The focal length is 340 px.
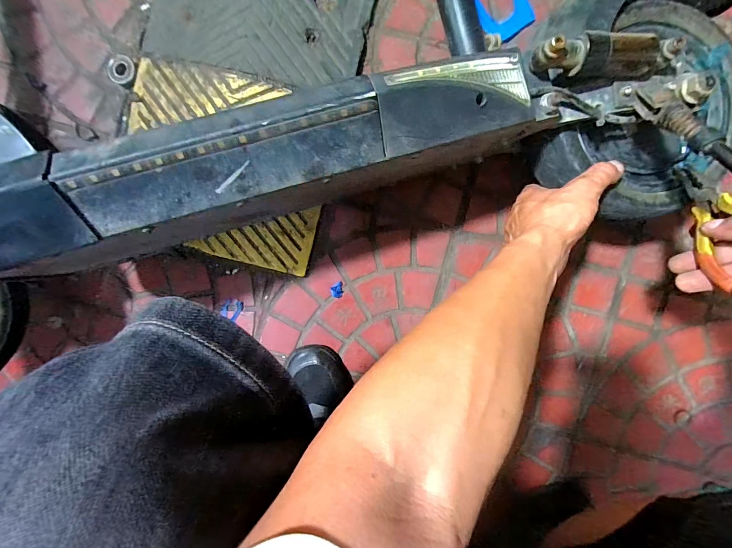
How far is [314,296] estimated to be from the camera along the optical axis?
511mm

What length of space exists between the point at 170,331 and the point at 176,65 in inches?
19.28

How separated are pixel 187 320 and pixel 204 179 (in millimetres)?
167

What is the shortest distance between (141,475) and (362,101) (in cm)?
26.7

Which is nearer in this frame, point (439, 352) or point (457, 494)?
point (457, 494)

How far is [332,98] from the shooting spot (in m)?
0.269

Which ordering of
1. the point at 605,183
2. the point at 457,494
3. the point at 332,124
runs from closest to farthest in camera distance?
the point at 457,494, the point at 332,124, the point at 605,183

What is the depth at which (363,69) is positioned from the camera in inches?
19.19

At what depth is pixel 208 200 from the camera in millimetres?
292

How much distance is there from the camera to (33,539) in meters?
0.091

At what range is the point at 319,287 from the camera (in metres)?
0.509

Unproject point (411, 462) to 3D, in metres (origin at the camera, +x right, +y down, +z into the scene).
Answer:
(0.021, 0.090, 0.161)

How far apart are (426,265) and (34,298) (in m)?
0.538

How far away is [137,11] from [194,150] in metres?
0.416

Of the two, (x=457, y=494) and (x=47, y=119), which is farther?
(x=47, y=119)

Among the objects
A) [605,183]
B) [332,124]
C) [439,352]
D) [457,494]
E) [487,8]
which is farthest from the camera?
[487,8]

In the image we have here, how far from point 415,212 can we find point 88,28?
550 millimetres

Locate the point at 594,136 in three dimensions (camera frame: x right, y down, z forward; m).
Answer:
(0.248, -0.150, 0.368)

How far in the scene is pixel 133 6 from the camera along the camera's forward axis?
19.43 inches

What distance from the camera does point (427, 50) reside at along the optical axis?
0.488m

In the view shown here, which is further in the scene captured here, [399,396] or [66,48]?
[66,48]

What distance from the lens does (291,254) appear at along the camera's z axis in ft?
1.610

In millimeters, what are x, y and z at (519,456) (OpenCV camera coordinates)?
(232, 275, 511)
